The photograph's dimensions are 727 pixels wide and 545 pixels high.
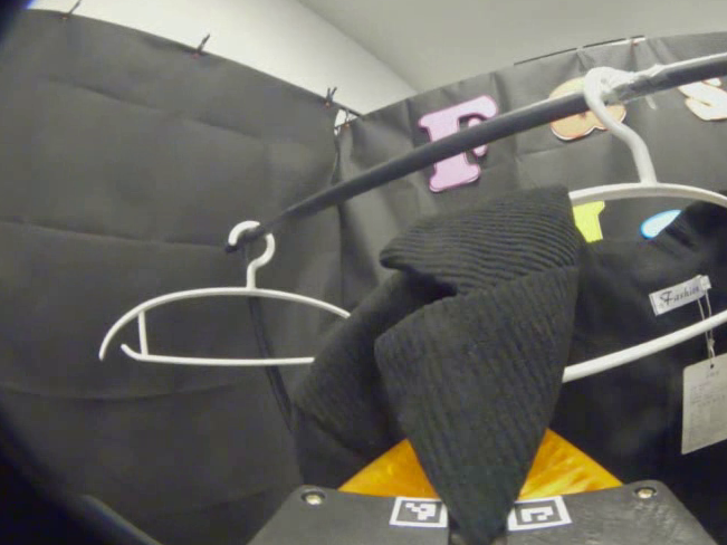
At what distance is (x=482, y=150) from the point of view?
1020 millimetres

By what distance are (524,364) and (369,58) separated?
313.4 centimetres

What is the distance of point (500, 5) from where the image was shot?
178.6 cm

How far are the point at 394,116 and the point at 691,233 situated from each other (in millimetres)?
1323

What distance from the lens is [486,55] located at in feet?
7.93

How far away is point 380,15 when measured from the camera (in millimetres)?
2160

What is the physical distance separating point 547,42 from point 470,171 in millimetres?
2288

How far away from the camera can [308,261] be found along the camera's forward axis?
1159 mm

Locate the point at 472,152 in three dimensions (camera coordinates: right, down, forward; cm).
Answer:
(33.9, -44.0, 104.8)

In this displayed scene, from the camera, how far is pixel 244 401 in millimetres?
838

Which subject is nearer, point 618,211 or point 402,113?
point 618,211

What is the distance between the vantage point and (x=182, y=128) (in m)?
0.95

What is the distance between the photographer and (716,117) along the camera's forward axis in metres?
0.52

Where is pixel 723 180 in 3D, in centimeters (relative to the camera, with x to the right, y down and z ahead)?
(87.6, -24.2, 51.8)

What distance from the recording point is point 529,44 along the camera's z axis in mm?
2135

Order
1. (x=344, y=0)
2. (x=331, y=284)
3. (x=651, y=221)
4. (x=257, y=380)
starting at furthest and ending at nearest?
1. (x=344, y=0)
2. (x=331, y=284)
3. (x=257, y=380)
4. (x=651, y=221)

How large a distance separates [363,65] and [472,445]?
9.802 feet

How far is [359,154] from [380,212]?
340mm

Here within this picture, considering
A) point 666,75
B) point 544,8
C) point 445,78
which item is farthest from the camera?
point 445,78

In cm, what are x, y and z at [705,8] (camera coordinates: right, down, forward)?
(218.2, -212.0, 88.4)

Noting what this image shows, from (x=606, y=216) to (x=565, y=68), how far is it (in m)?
0.66

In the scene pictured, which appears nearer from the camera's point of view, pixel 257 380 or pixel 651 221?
pixel 651 221

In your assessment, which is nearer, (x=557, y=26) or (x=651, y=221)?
(x=651, y=221)
